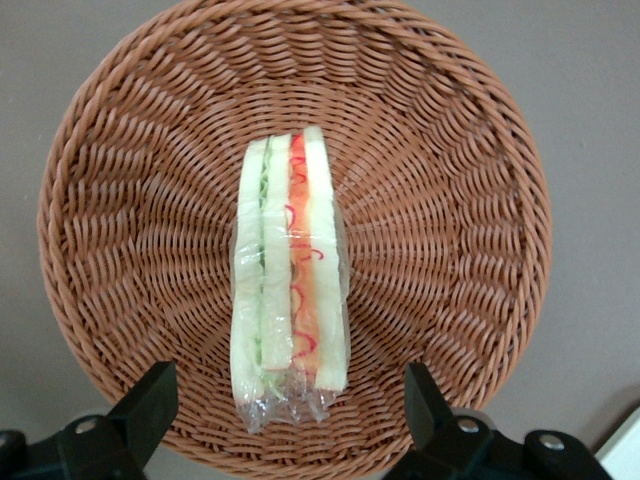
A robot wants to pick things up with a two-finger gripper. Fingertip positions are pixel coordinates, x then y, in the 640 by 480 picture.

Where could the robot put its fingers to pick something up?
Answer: [[212, 333], [373, 305]]

